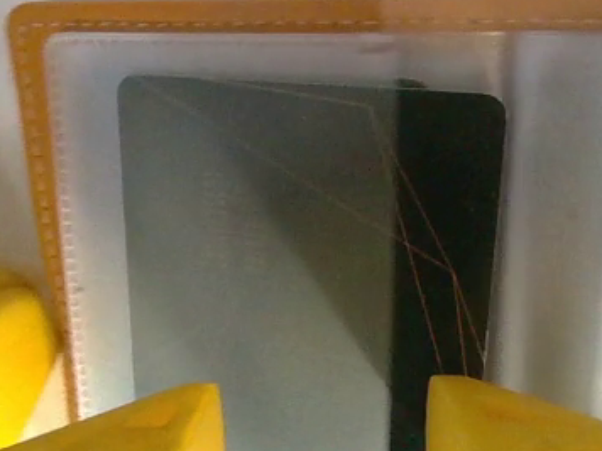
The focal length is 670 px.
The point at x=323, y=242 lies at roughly 9.4 centimetres from the camera.
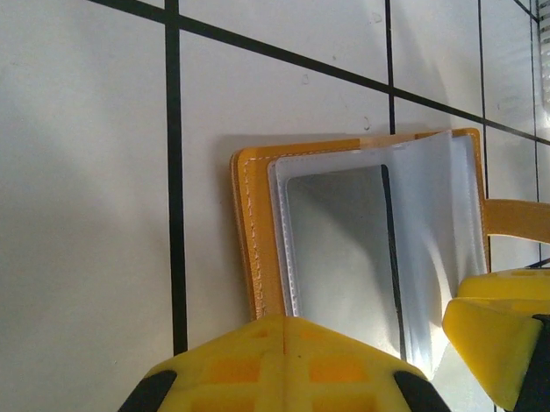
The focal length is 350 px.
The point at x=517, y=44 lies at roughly 25.5 centimetres from the camera.
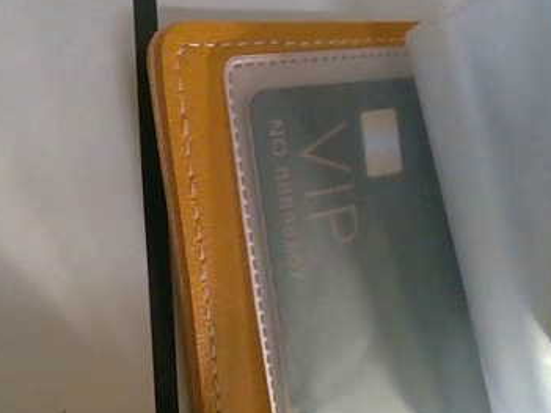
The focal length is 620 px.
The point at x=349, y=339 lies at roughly 10.2 centimetres from the camera.
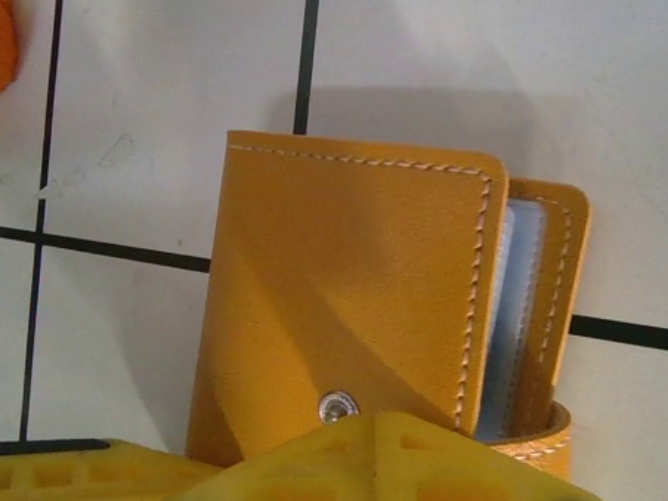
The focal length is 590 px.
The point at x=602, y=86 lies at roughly 10.8 centimetres from the camera.
